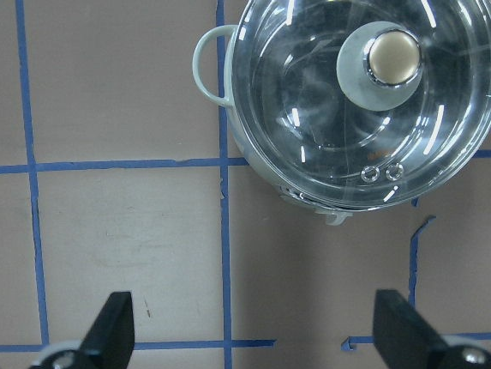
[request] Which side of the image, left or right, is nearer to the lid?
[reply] right
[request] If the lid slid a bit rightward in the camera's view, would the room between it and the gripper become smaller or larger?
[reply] larger
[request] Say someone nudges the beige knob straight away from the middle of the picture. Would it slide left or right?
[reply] right
